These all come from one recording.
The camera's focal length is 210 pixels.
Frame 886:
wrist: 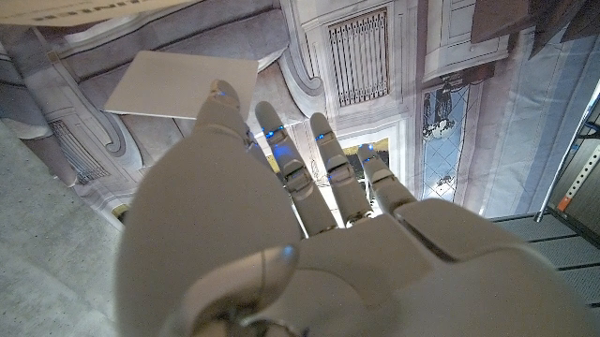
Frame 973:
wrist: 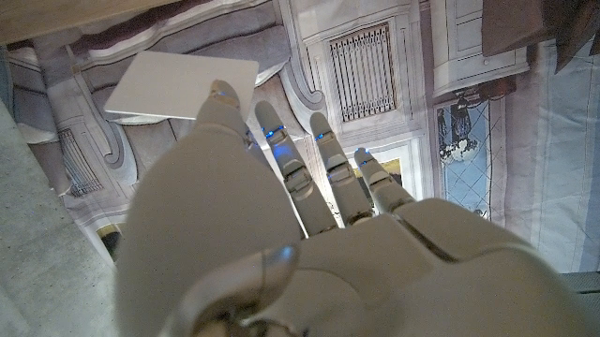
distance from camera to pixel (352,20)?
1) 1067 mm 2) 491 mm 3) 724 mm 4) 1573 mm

2

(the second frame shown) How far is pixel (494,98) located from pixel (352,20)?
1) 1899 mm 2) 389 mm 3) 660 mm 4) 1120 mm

2

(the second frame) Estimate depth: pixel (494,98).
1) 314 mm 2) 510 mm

2

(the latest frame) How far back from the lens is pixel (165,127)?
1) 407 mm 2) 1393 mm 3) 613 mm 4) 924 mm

3

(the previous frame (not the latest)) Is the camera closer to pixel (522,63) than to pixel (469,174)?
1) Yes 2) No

1

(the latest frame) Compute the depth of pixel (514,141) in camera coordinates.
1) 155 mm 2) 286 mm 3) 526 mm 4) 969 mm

3

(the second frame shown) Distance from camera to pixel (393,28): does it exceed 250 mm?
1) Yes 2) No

1

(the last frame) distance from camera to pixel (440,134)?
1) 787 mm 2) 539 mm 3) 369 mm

2

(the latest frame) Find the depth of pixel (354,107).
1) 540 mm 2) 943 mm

1

